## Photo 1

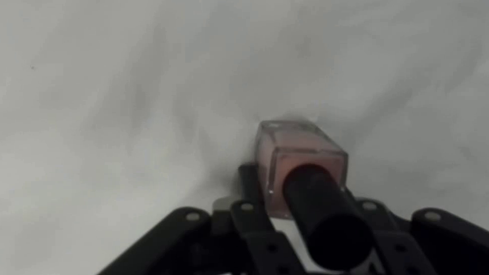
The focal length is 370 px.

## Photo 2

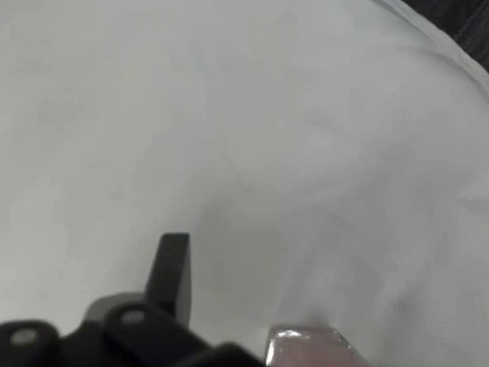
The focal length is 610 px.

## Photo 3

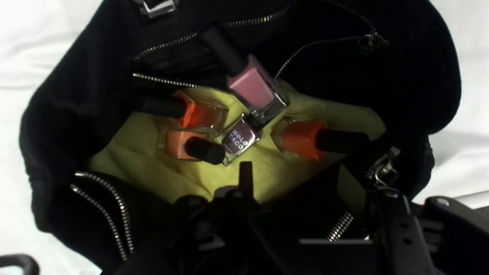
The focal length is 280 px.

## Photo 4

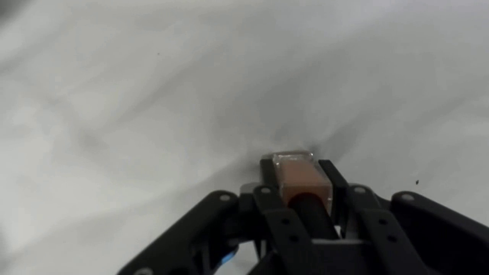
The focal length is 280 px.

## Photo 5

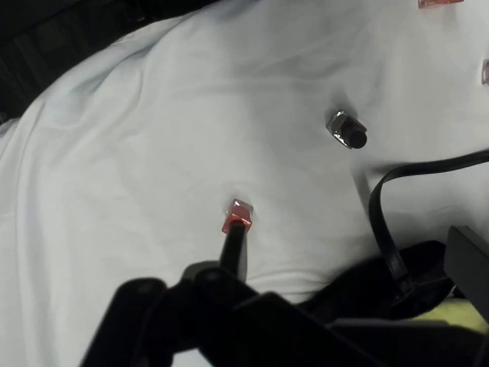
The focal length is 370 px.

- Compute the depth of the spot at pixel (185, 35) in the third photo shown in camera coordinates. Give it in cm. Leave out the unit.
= 17.9
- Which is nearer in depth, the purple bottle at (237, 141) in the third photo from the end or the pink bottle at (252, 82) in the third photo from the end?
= pink bottle
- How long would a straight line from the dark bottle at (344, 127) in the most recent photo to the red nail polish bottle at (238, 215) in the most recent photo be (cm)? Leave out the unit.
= 16.1
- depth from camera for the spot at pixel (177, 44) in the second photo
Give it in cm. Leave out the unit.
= 20.5
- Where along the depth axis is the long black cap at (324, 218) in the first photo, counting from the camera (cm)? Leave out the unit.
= 11.1
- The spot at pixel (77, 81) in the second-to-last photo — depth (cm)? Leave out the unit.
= 16.1
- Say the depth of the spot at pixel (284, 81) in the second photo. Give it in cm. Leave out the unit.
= 21.3
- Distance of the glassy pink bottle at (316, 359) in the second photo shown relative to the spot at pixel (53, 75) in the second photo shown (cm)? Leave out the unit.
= 12.5
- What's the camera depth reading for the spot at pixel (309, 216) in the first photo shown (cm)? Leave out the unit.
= 11.6
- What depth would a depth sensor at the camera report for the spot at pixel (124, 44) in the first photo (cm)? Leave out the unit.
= 15.8
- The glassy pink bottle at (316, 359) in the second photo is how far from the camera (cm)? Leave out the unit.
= 19.7
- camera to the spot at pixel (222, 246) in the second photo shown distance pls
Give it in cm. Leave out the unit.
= 21.5
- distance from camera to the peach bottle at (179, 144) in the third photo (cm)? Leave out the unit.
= 23.5
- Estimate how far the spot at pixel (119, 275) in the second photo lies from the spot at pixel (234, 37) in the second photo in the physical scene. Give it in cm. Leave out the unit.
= 9.0
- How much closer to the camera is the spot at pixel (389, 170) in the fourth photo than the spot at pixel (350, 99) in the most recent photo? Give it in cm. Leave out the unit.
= 21.5
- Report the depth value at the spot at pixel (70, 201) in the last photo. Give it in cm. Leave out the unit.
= 46.6
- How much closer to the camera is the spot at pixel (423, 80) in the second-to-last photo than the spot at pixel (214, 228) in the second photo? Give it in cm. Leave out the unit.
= 4.1
